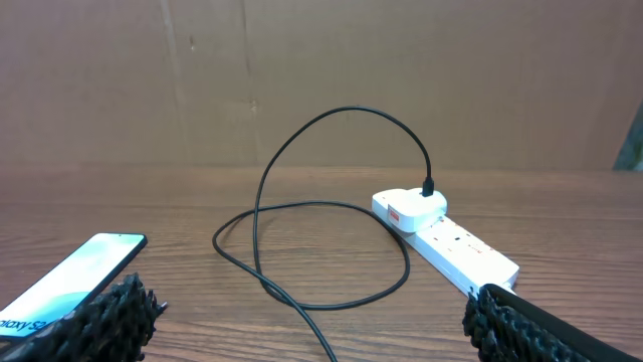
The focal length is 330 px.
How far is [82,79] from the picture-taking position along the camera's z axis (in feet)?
2.000

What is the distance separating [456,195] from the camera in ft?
1.704

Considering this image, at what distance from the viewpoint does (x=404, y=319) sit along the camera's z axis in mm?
306

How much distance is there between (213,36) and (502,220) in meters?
0.542

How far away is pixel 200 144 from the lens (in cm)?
64.6

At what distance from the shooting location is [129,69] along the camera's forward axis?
59.5 centimetres

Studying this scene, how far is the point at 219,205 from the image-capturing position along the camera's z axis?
0.511 meters

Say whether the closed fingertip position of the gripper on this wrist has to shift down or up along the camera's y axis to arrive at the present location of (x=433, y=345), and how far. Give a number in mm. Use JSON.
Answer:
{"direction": "down", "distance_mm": 109}

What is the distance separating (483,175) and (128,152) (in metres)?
0.696

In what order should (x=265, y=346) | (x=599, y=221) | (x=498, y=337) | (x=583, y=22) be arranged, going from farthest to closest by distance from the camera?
(x=583, y=22)
(x=599, y=221)
(x=265, y=346)
(x=498, y=337)

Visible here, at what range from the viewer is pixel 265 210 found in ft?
1.621

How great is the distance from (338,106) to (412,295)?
0.365m

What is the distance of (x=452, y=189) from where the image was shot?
21.16 inches

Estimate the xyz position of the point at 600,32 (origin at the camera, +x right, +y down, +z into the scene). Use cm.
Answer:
(43.8, -22.8, 50.2)

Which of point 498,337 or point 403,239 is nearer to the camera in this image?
point 498,337

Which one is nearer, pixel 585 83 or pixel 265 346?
pixel 265 346

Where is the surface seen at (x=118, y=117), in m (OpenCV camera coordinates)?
(-0.394, -0.123, 0.635)

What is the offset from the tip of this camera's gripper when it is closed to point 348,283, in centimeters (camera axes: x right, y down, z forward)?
(3.2, 7.7, 25.8)

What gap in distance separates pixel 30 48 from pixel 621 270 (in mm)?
957

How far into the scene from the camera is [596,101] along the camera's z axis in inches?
21.48

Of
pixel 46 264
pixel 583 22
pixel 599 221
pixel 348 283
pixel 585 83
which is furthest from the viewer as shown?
pixel 585 83

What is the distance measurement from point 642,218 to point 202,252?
596 mm

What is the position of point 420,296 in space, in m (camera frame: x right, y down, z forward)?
(0.104, 0.119, 0.331)

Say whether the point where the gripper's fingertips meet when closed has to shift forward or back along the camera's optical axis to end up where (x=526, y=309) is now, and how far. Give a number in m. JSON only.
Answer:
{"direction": "back", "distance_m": 0.020}

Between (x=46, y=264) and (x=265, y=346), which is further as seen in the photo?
(x=46, y=264)

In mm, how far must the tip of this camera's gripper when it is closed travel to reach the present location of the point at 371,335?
229

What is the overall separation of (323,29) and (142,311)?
1.759ft
